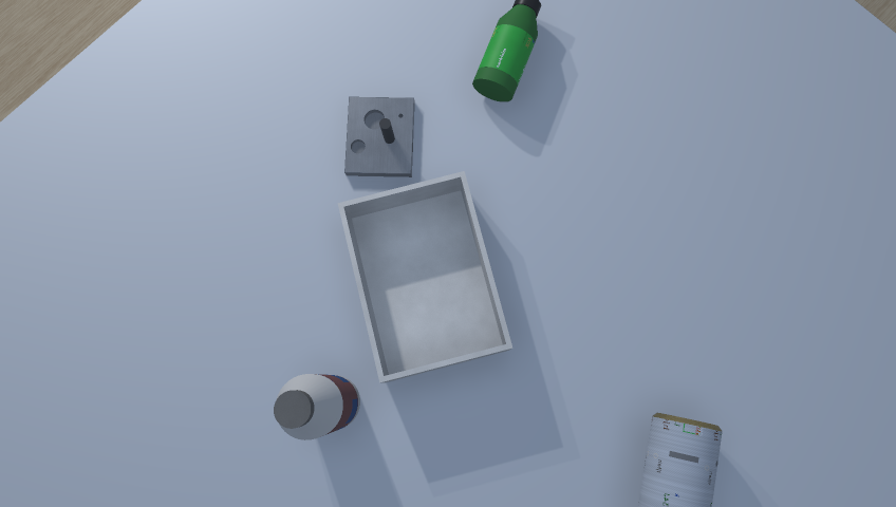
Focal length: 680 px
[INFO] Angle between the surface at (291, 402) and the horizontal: 0 degrees
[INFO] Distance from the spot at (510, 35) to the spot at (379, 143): 18.5 centimeters
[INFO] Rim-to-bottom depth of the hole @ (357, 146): 0.7 centimeters
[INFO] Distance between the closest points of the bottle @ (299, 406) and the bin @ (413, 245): 3.0 centimeters
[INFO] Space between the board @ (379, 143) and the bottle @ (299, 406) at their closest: 22.0 centimeters
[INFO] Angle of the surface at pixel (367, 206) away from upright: 1 degree
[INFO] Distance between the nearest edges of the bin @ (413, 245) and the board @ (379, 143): 2.5 centimeters
